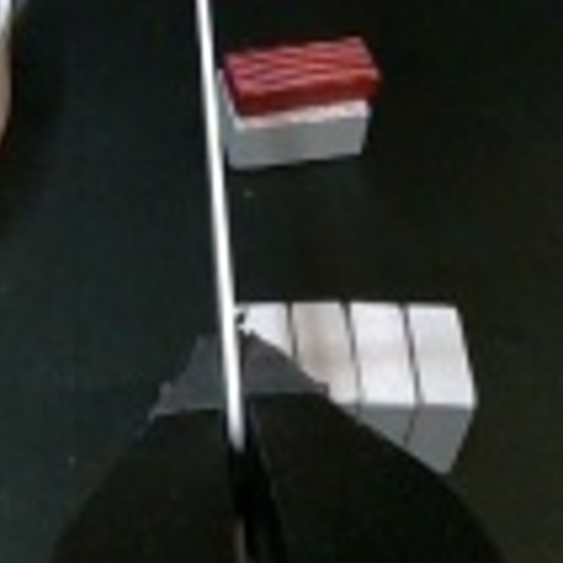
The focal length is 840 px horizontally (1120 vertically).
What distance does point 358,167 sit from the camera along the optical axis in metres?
0.44

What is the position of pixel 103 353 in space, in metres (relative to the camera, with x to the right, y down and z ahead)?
(-0.077, 0.023, 0.357)

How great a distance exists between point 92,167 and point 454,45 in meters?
0.23

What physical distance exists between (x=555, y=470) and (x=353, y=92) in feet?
0.54

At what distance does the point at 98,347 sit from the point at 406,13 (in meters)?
0.26

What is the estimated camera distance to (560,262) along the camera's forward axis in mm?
424

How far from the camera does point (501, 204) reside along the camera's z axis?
0.44 m

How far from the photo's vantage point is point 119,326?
36.5cm

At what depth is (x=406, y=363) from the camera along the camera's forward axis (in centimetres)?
30.7

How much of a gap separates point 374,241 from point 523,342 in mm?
77

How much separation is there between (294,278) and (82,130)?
0.416 ft

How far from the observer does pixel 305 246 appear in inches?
15.95

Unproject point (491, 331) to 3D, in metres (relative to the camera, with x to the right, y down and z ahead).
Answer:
(0.096, 0.017, 0.395)

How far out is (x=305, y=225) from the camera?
41.2cm

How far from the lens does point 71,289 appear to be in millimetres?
372

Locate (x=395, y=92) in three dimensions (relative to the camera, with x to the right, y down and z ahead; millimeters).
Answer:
(64, -80, 474)

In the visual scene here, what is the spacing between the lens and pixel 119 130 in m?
0.43

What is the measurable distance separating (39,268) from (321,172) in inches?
5.81
